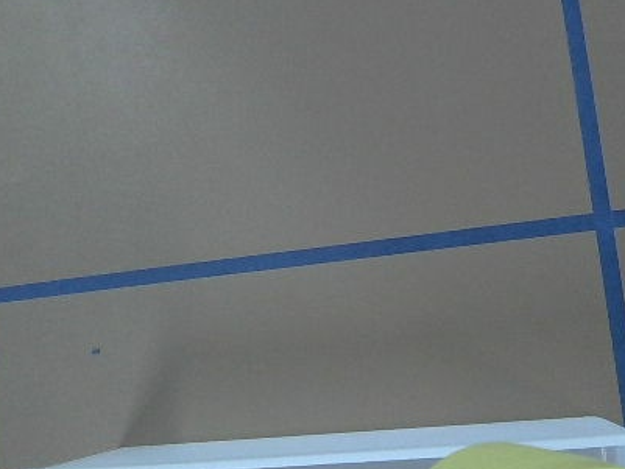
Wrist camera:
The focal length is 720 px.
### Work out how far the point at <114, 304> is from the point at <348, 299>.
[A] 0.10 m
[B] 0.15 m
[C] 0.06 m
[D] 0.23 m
B

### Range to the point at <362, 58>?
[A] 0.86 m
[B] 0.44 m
B

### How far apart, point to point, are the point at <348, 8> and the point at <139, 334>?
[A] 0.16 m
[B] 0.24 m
B

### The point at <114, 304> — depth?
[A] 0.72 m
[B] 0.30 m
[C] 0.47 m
C

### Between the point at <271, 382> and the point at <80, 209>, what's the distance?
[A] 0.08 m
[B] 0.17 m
B

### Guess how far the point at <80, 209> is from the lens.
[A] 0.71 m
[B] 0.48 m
B

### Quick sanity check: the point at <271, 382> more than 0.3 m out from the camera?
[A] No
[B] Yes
B

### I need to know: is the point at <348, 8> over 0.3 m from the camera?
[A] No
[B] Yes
B

